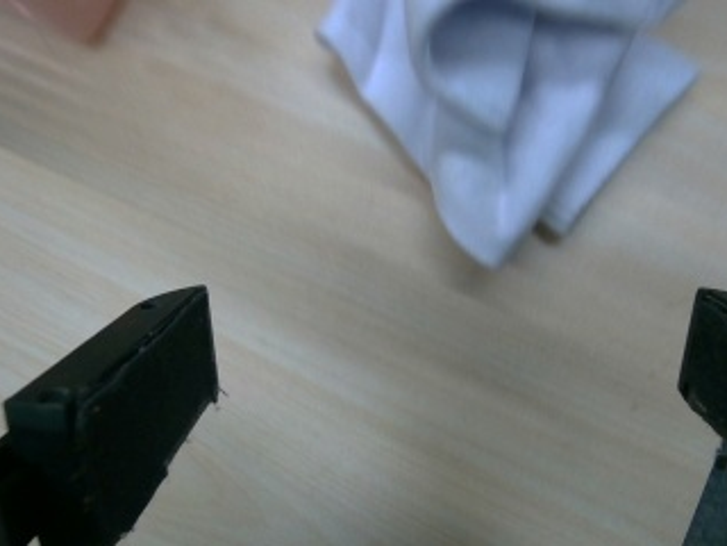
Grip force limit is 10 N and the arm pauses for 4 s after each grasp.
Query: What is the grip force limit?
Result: 10 N
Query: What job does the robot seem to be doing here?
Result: Possibly picking up or folding a cloth
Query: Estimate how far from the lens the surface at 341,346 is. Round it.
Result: 17cm, roughly.
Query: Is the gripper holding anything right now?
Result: No, its jaws are open with nothing between them.
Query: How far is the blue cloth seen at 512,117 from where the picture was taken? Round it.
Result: Depth: 15cm.
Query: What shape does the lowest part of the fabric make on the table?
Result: A rounded point
